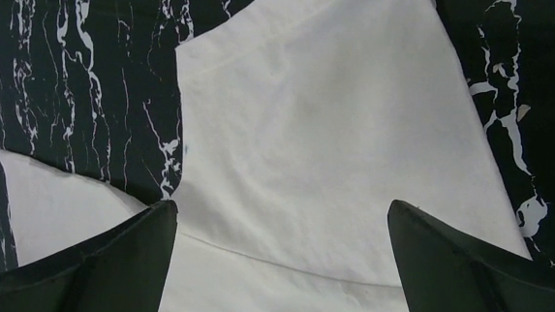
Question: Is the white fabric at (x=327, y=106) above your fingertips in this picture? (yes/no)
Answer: Yes.

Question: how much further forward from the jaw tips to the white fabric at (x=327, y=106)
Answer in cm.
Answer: Approx. 8.6 centimeters.

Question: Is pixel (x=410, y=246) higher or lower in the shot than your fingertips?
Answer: Lower.

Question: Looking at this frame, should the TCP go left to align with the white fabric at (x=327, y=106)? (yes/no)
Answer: No.

